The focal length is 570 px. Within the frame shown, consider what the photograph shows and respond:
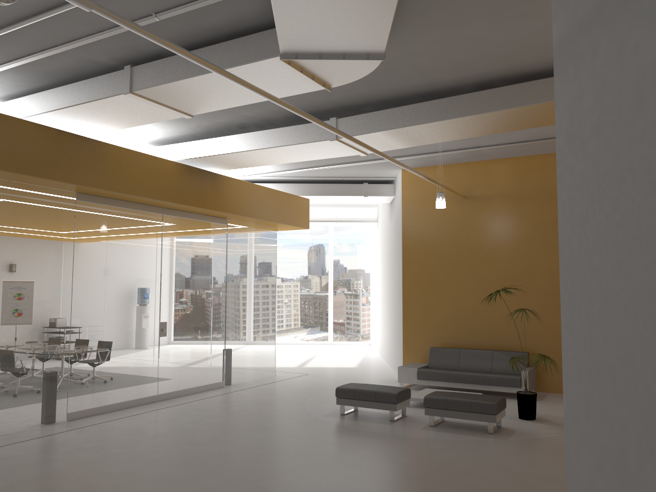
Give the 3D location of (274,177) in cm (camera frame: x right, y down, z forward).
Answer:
(-124, -158, 1314)

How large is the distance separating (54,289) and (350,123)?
4757 millimetres

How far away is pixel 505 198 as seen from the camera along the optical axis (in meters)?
11.2

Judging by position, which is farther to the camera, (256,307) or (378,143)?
(256,307)

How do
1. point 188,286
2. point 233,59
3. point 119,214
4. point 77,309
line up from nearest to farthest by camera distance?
point 233,59 → point 77,309 → point 119,214 → point 188,286

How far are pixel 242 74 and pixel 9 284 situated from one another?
167 inches

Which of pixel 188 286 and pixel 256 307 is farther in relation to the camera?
pixel 256 307

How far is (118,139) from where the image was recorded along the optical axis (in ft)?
32.6

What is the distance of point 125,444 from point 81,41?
464 centimetres

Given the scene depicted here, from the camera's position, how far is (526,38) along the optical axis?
5.95 m

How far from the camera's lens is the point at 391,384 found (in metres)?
11.4

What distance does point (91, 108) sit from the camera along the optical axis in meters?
7.07

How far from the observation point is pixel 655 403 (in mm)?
2872

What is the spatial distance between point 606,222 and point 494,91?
13.3 ft

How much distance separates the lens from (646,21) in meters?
2.97

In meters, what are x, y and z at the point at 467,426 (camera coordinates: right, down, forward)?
(1.93, 2.50, 7.86)

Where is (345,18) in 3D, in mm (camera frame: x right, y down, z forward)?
(146, -1890, 4715)

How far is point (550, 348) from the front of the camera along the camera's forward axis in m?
10.6

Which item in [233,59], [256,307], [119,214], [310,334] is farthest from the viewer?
[310,334]

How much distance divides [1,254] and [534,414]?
25.0 feet

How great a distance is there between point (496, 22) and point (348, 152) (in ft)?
11.7

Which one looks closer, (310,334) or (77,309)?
(77,309)
